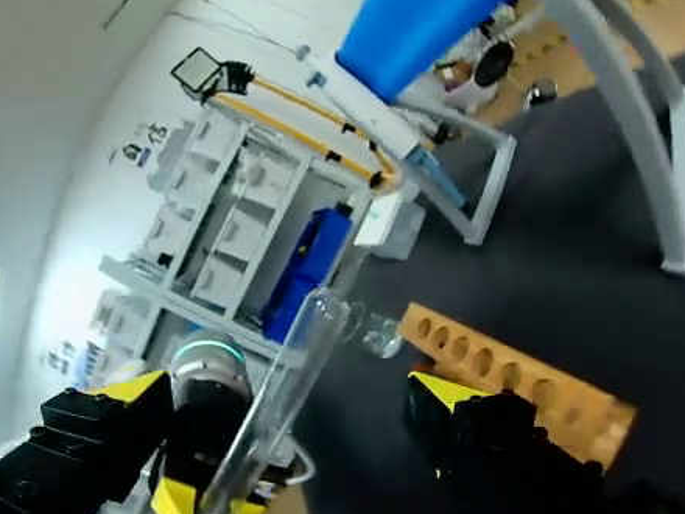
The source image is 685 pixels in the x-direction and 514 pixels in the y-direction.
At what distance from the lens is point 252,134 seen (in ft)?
6.959

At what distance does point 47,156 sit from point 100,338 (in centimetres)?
152.5

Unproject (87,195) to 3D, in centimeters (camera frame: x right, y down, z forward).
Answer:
(-195.9, -50.2, 197.0)

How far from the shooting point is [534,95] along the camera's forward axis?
1.457m

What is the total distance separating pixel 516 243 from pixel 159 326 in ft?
7.858

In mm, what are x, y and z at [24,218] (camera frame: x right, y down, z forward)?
(-2208, -290, 1483)

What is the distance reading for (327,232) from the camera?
1869 millimetres

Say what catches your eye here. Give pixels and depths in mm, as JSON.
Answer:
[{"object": "tube", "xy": [293, 371], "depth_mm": 130}]

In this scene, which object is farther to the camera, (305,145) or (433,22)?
(305,145)

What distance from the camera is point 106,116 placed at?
6.358 feet

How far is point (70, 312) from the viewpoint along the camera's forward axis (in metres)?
2.005

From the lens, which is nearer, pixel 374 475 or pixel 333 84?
pixel 333 84

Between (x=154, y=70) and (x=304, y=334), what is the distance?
2.816 meters

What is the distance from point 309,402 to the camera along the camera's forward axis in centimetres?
67.1

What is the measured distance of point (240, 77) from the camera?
1.783 m

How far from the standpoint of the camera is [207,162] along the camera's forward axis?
69.99 inches

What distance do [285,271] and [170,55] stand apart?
2.013 metres

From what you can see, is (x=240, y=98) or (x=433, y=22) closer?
(x=433, y=22)
